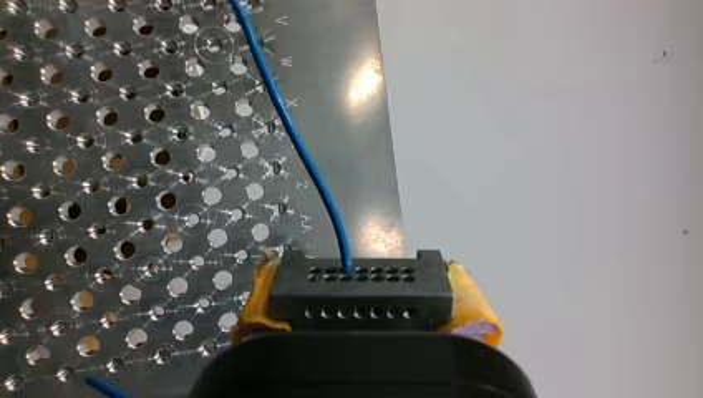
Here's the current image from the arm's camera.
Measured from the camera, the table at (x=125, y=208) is 22.6 cm away.
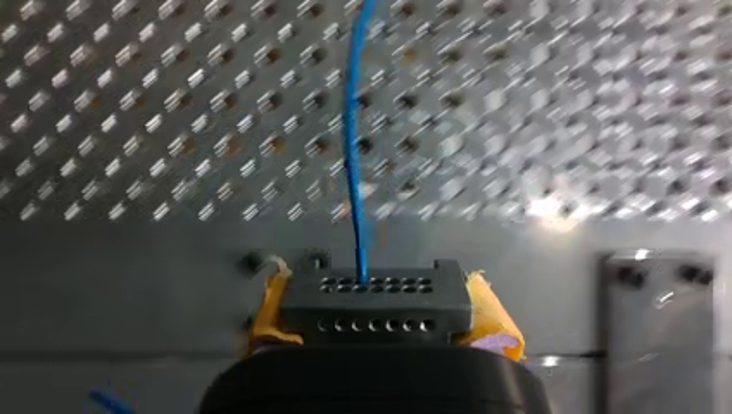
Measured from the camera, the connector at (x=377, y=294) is 11.4 cm away.
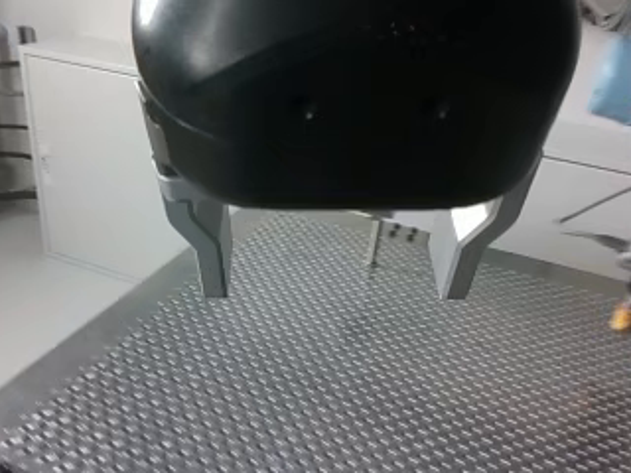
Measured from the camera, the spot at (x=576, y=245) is 136.8 cm away.
